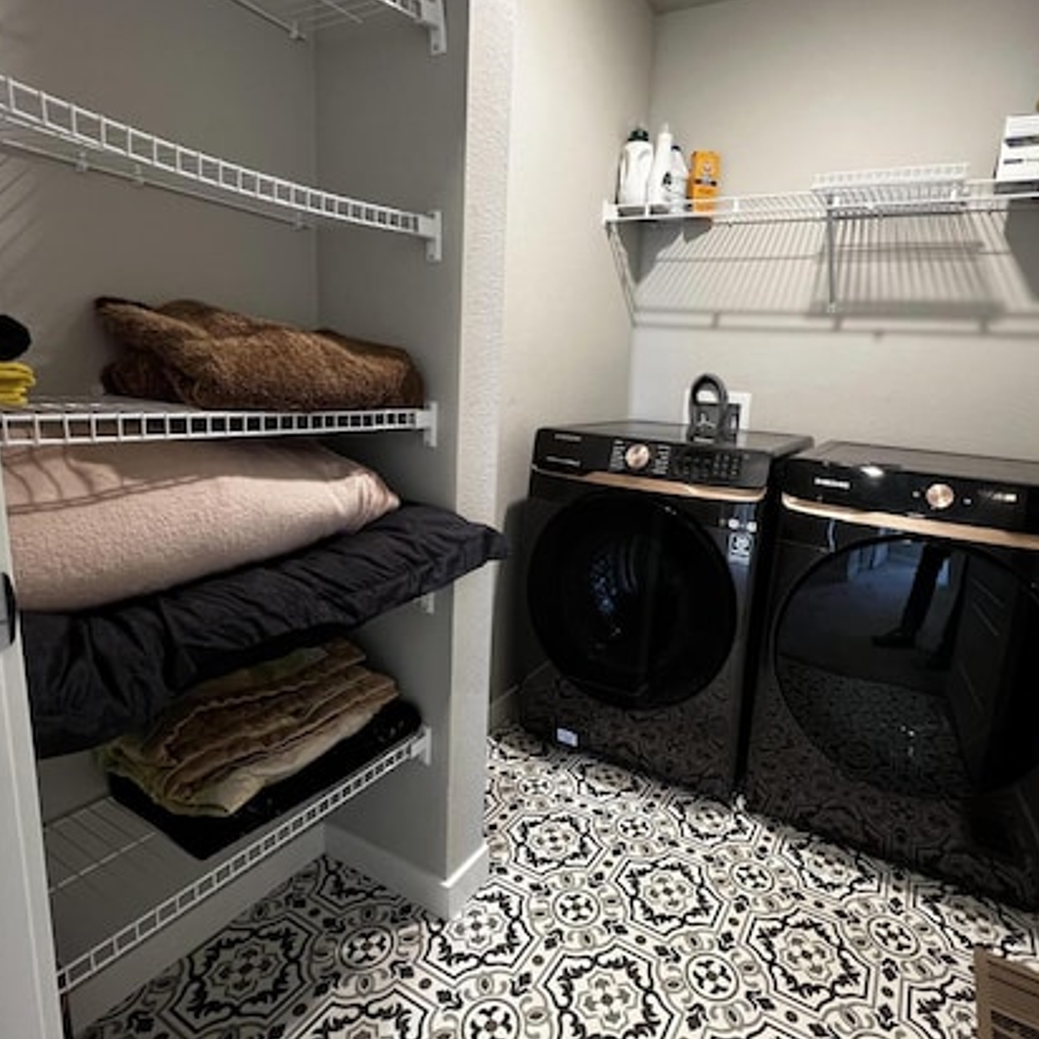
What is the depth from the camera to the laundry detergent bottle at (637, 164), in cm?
208.0
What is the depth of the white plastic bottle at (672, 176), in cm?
209.2
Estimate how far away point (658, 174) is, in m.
2.072
